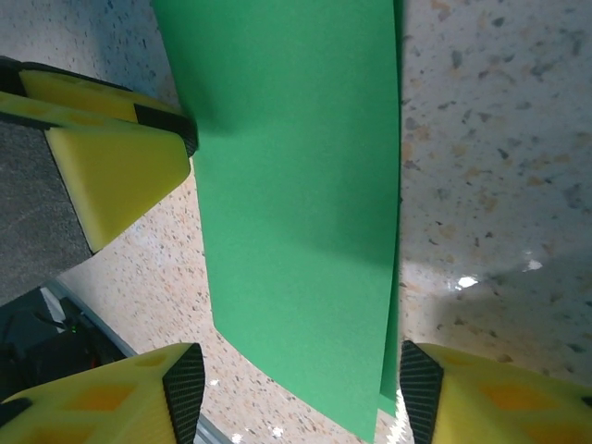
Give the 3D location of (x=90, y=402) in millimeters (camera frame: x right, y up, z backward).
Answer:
(-39, -34, -68)

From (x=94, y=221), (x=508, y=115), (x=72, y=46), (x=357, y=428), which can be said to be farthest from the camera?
(x=72, y=46)

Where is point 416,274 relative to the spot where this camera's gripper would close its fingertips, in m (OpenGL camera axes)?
(0.030, 0.022, -0.002)

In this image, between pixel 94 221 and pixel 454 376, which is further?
pixel 94 221

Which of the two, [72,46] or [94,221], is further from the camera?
[72,46]

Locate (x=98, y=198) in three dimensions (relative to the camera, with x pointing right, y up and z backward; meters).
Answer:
(-0.053, 0.007, -0.097)

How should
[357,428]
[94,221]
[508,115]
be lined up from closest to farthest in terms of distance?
1. [508,115]
2. [94,221]
3. [357,428]

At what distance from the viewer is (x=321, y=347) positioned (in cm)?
13.3

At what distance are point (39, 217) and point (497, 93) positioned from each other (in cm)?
11.0

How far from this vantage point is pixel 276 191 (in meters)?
0.12

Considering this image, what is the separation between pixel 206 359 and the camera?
21.8 cm

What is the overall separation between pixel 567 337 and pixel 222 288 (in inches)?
5.21

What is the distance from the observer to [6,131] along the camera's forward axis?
0.08 meters

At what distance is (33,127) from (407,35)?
0.09m

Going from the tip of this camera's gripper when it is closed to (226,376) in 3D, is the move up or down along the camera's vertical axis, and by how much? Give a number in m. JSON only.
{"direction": "down", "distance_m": 0.051}

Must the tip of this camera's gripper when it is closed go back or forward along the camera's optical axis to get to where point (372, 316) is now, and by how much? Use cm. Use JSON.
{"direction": "forward", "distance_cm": 1.8}

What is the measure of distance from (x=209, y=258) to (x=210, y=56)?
0.08 meters

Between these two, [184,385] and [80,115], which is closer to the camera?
[184,385]

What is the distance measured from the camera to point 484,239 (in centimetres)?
8.0

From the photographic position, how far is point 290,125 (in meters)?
0.11

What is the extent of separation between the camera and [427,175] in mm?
84

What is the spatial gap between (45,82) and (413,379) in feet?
0.50

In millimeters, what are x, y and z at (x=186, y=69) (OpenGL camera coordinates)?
(-41, 58, -134)

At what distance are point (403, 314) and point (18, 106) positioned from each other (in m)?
0.12

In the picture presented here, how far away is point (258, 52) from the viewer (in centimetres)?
10.7

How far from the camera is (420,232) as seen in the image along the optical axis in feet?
0.30

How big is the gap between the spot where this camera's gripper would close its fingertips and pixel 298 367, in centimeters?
6.0
